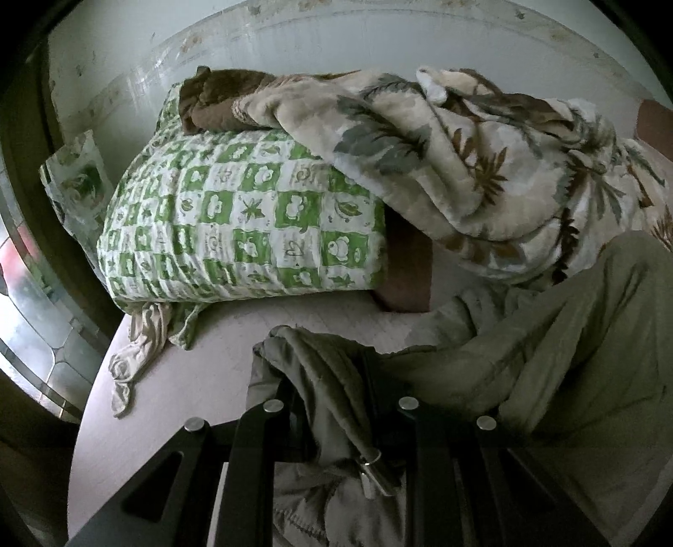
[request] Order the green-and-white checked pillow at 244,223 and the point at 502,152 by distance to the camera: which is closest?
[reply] Looks like the green-and-white checked pillow at 244,223.
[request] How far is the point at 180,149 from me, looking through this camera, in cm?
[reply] 29.5cm.
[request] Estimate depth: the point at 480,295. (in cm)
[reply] About 28.1cm.
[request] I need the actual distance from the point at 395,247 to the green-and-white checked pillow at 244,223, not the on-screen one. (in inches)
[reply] 8.3in
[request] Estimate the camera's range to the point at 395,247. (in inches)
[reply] 14.2in or so.
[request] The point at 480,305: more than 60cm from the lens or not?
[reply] no
